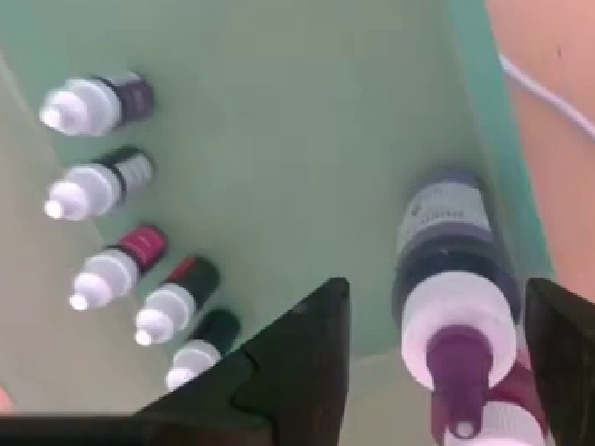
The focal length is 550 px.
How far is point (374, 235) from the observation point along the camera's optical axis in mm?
222

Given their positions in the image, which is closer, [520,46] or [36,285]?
[520,46]

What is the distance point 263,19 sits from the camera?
0.659ft

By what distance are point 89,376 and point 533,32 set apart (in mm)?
251

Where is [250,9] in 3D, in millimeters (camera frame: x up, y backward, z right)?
(77, -201, -16)

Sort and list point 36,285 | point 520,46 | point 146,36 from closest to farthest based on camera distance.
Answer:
point 520,46, point 146,36, point 36,285

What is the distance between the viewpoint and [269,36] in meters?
0.203

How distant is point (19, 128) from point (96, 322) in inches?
3.59

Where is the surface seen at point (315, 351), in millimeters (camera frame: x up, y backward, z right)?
(-17, -75, 3)

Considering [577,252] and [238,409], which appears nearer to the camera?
[238,409]

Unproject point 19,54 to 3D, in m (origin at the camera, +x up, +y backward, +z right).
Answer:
(0.065, -0.228, -0.105)

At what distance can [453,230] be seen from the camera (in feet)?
0.477

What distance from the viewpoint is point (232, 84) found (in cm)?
21.2

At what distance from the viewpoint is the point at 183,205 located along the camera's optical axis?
0.236 meters

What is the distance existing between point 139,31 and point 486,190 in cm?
14.3

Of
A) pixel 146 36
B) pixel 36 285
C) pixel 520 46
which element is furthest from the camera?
pixel 36 285

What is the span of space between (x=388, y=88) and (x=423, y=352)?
0.110 m

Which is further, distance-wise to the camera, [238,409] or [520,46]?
[520,46]

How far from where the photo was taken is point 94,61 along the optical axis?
0.728ft

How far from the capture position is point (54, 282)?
0.265m

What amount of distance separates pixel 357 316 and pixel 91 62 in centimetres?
14.6

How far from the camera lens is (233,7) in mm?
202

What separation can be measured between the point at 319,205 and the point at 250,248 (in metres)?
0.037
